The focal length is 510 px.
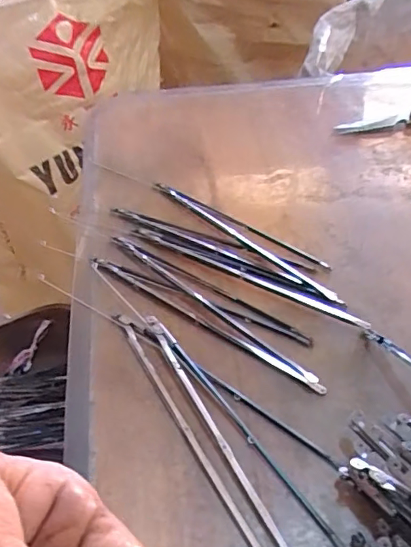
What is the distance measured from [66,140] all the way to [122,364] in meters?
0.54

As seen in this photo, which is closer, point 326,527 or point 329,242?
point 326,527

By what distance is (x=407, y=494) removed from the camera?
0.22 metres

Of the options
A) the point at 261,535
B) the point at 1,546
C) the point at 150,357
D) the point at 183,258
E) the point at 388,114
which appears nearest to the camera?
the point at 1,546

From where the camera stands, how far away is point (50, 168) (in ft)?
2.50

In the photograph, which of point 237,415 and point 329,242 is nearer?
point 237,415

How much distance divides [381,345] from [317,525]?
0.374 ft

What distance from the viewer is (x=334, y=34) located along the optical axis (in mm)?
766

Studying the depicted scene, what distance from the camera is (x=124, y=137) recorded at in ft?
1.63

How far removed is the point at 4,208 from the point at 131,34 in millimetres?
338

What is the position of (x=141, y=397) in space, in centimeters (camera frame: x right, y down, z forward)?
(-3.7, 7.2, 29.4)

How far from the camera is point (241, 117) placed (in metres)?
0.51

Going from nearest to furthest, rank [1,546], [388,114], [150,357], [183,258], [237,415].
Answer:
1. [1,546]
2. [237,415]
3. [150,357]
4. [183,258]
5. [388,114]

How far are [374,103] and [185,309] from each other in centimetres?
32.4

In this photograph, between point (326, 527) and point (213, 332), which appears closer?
point (326, 527)

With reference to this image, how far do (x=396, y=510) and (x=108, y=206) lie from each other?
0.30 meters

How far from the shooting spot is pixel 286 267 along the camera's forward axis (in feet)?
1.17

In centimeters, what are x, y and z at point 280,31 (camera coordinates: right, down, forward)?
(12.4, -40.1, 84.8)

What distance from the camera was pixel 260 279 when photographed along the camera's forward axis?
0.35 metres

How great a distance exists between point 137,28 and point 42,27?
0.520ft

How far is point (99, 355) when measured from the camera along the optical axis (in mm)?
317

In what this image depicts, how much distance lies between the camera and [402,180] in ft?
1.41

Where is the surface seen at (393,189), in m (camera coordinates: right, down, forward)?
(0.158, -0.071, 0.423)
